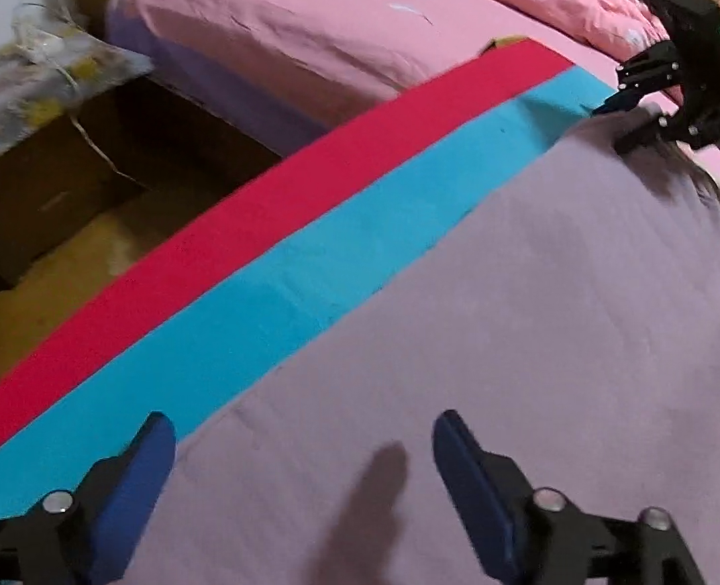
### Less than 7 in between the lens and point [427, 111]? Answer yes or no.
no

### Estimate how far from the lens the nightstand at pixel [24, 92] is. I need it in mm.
539 mm

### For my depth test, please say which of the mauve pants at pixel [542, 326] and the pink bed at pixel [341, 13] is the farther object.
the pink bed

